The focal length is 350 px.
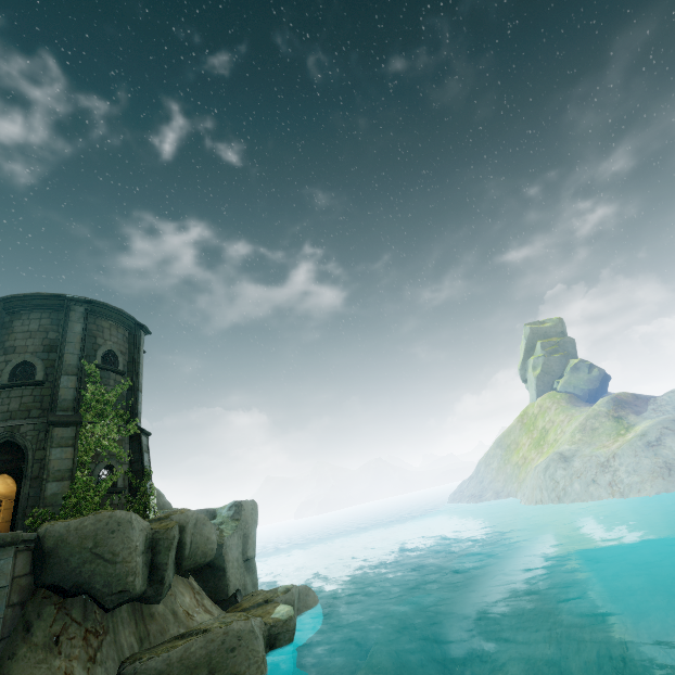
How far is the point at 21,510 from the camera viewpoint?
11.8m

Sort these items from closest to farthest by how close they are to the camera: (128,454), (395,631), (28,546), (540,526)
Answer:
(28,546)
(128,454)
(395,631)
(540,526)

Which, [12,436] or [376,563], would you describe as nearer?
[12,436]

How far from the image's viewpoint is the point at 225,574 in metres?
15.9

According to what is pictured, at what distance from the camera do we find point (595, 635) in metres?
17.7

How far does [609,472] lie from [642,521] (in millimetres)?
5796

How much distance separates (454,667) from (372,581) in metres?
27.6

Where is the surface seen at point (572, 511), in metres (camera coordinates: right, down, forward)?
(19.01, 14.09, 28.00)

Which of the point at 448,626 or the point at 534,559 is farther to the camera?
the point at 534,559

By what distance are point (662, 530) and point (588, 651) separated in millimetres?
8548

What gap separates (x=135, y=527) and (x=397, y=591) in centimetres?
3997

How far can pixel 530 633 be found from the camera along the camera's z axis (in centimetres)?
2139

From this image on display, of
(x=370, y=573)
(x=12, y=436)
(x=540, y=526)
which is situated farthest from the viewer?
(x=370, y=573)

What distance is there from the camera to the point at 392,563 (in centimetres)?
4837

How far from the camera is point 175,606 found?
12.2m

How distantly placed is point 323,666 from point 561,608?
2145 centimetres

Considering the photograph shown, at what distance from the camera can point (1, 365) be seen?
45.6ft

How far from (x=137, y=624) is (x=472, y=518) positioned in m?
44.9

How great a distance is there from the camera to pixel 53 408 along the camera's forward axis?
13.5m

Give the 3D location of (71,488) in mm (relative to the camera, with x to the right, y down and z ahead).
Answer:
(-9378, 5342, 12221)

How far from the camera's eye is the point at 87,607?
1033cm

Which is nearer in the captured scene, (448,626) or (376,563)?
(448,626)

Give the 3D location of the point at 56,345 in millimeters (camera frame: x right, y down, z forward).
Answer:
(-11936, 357, 14796)
